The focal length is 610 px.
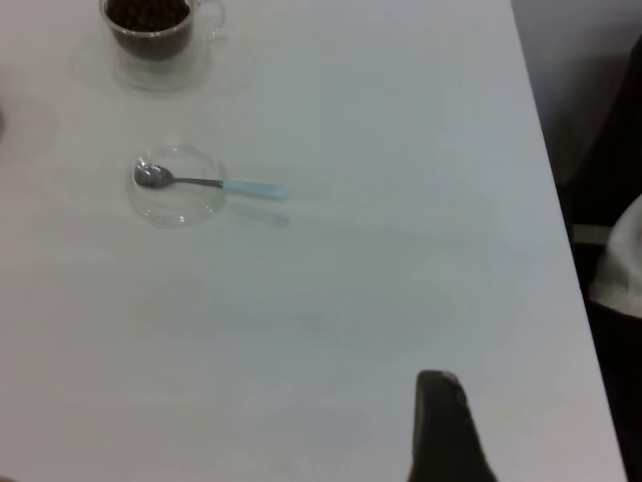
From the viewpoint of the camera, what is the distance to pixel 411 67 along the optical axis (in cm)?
65.6

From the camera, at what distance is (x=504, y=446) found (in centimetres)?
46.0

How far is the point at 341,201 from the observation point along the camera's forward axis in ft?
1.843

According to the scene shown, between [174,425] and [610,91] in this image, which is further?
[610,91]

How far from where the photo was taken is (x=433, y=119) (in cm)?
62.1

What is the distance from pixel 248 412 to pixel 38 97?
36.9 centimetres

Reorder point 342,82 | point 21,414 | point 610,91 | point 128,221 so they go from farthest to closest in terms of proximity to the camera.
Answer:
point 610,91, point 342,82, point 128,221, point 21,414

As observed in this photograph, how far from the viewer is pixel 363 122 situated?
0.612 meters

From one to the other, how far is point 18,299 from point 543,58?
79.1 centimetres

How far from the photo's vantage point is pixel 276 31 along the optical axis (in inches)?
26.29

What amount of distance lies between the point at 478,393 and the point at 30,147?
0.447 m

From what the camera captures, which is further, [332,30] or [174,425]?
[332,30]

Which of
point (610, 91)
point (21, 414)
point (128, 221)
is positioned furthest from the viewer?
point (610, 91)

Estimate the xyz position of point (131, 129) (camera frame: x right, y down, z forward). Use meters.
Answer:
(-0.174, -0.112, 0.583)

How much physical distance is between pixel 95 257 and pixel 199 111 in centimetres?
18.1

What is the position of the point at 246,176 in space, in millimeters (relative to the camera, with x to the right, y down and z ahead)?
(-64, -65, 568)

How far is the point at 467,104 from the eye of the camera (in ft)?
2.084

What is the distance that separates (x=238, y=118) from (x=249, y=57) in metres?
0.085

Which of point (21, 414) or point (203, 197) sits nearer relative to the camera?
point (21, 414)

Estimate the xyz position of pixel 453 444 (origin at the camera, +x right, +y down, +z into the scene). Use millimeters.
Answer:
(21, 30, 95)

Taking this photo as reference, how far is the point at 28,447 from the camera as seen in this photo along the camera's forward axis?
17.10 inches

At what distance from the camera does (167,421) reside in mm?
451

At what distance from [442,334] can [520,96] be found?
0.293 m
